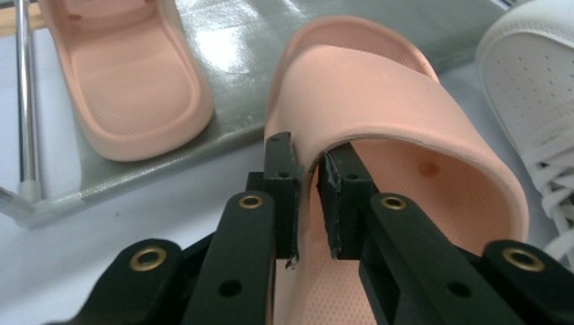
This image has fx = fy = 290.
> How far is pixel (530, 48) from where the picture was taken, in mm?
~169 mm.
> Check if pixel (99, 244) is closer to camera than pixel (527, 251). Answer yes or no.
No.
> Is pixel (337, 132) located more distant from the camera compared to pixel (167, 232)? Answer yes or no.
No.
